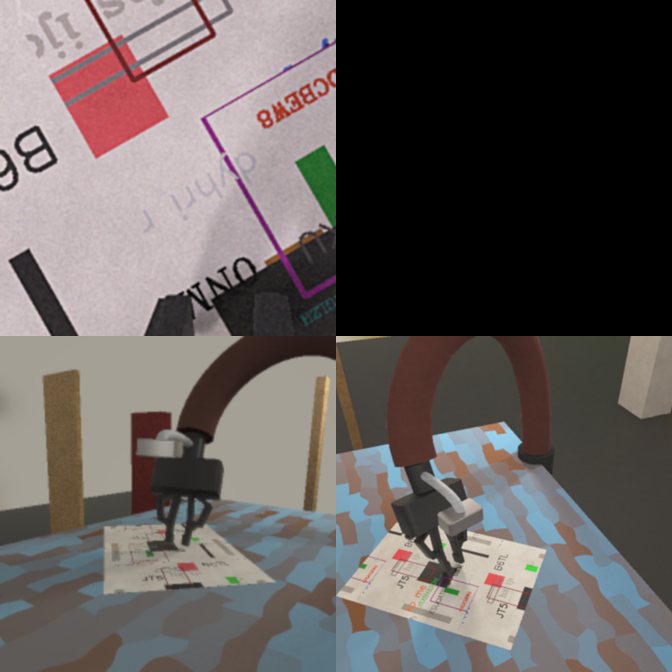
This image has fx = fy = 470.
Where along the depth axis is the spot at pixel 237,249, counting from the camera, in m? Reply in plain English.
I'd estimate 0.146 m.
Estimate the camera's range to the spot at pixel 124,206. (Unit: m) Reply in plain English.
About 0.152 m from the camera.
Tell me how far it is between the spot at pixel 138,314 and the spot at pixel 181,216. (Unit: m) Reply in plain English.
It comes to 0.032 m.
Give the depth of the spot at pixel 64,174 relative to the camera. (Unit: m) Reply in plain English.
Looks like 0.155 m.
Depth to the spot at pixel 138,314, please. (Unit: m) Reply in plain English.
Looks like 0.154 m.
